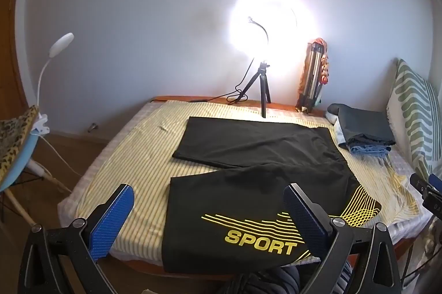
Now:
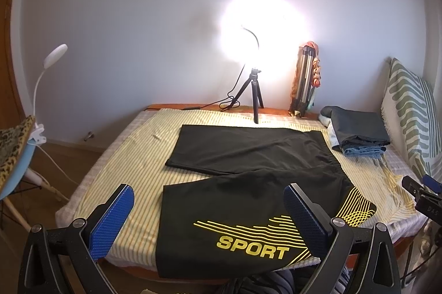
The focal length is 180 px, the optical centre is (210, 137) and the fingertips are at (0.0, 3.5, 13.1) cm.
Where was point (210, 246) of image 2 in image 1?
[218, 240]
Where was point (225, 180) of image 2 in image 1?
[234, 173]
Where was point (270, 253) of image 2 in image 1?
[278, 248]
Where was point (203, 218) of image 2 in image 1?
[211, 212]
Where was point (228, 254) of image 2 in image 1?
[236, 249]
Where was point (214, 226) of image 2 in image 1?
[222, 220]
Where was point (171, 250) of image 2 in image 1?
[177, 244]
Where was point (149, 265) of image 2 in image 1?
[154, 259]
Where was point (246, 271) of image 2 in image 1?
[253, 266]
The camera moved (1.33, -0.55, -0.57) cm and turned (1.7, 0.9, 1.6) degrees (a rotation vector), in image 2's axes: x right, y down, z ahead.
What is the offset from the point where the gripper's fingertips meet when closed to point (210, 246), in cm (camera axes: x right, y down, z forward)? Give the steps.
Same point in image 1: (218, 240)
Lens distortion: too large to triangulate
Estimated depth ≈ 25.4 cm
Right of the camera ≈ 0.0 cm
Down from the camera ≈ 17.8 cm
Offset = (right, down, depth) - fingertips = (0.0, 17.8, 25.4) - (0.0, 3.5, 13.1) = (0.0, 14.3, 12.3) cm
Between the fingers? no
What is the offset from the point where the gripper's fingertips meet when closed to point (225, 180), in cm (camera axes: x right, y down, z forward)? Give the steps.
Same point in image 1: (234, 173)
Lens distortion: small
Without the rotation = (234, 173) rotated by (-1.7, -0.9, -1.6) degrees = (232, 178)
Shift in x = 232 - 225 = 7 px, too small to triangulate
Estimated depth ≈ 36.8 cm
Right of the camera ≈ 3.2 cm
Down from the camera ≈ 9.1 cm
Offset = (right, down, depth) - fingertips = (3.2, 9.1, 36.8) - (0.0, 3.5, 13.1) = (3.2, 5.6, 23.7) cm
Between the fingers? no
